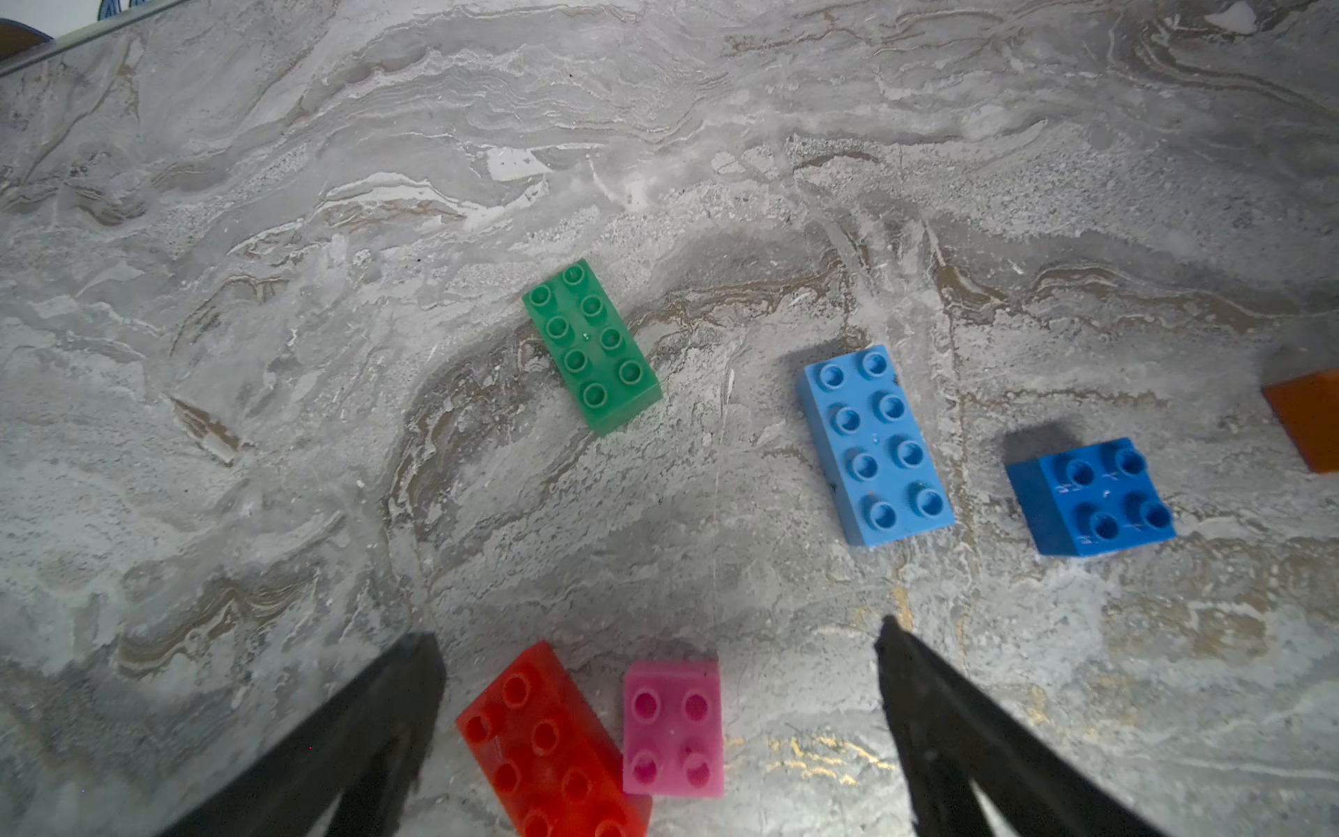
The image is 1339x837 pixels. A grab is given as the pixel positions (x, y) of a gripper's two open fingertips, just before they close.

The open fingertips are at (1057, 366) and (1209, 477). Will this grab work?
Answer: No

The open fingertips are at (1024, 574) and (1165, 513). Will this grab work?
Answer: Yes

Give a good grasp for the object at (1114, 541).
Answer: [[1004, 442], [1156, 566]]

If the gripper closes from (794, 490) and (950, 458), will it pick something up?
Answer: Yes

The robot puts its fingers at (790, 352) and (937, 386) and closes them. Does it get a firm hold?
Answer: No

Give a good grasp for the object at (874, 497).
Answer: [[794, 469], [932, 429]]

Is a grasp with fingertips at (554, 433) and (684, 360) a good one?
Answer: Yes

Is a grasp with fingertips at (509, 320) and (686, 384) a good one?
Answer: Yes

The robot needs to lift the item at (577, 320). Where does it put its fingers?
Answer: [[540, 386], [649, 318]]

